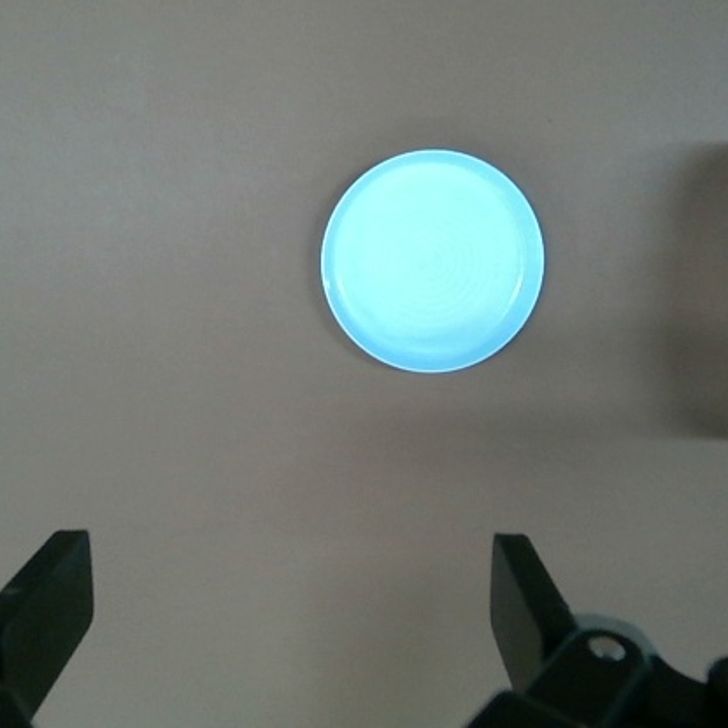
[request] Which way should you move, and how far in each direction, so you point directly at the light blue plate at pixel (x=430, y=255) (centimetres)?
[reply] right 9.2 centimeters, up 7.6 centimeters
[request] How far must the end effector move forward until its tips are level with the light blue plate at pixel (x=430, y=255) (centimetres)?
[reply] 42.7 centimeters
